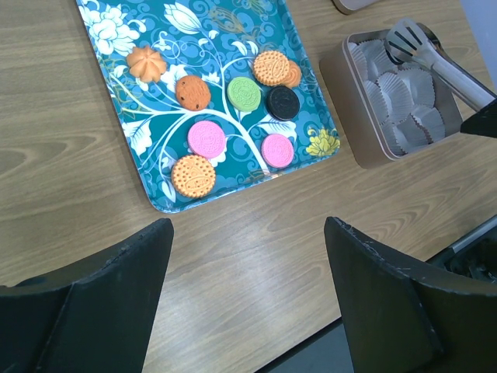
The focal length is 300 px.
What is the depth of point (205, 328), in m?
0.322
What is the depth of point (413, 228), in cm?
47.0
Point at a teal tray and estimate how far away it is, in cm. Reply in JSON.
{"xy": [211, 39], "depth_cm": 38.3}
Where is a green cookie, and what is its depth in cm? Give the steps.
Location: (244, 92)
Edges: (227, 94), (260, 94)
Size in pixels = 260 - 227 = 33 px
Actual size ~ 4.3 cm
Depth = focal length * actual size / size in pixels = 300 * 4.3 / 33 = 39.1 cm
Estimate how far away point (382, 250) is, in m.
0.098
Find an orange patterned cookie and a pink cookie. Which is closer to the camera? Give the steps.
Orange patterned cookie: pixel (272, 65), depth ~ 39.0 cm
Pink cookie: pixel (206, 135), depth ~ 35.1 cm
Depths: 35.1 < 39.0
Answer: pink cookie
